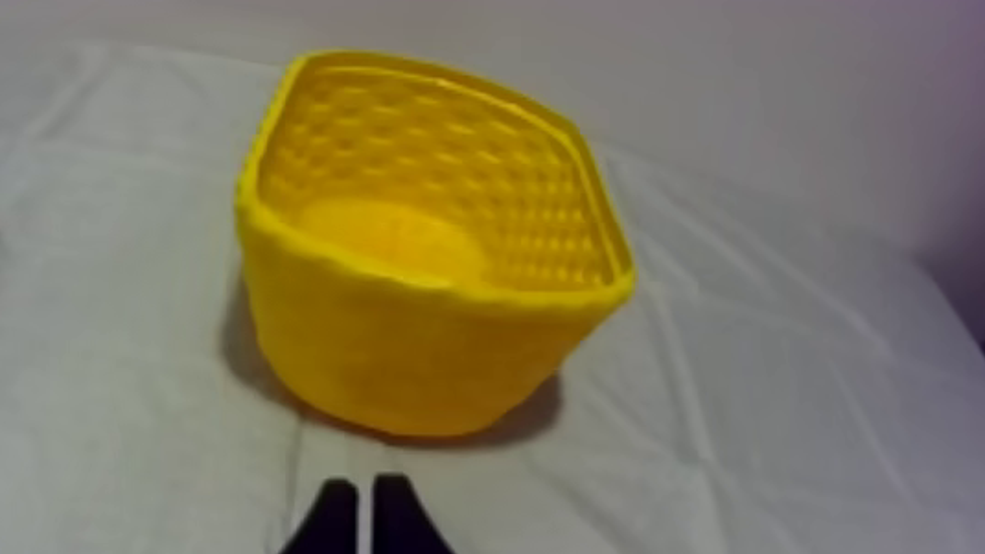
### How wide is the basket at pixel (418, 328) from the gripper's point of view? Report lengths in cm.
16.3 cm or so.

